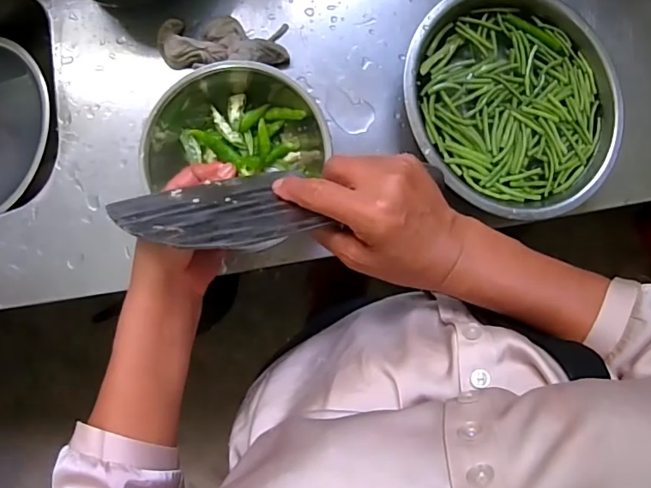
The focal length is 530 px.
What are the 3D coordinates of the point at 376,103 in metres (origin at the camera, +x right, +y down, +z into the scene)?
(0.059, -0.159, 0.584)

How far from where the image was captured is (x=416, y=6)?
0.586 m

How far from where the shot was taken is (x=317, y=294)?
130.9 cm

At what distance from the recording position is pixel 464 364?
0.995 feet

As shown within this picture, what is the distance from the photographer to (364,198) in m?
0.328

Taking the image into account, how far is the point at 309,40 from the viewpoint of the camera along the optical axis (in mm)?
579

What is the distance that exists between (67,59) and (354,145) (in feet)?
1.218

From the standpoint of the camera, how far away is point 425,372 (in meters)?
0.308

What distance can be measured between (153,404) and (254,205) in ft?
0.550

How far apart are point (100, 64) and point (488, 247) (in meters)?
0.501

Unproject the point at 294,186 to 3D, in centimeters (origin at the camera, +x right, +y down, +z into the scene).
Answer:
(-2.1, -3.9, 35.7)

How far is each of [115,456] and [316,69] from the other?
0.451 meters

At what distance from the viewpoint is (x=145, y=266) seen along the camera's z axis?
376 millimetres

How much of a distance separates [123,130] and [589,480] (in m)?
0.577

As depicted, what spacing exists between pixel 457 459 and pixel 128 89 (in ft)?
1.811

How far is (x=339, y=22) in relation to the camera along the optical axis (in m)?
0.582

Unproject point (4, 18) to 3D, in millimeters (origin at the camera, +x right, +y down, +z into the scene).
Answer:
(-488, -348, 646)

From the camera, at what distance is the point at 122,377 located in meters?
0.362
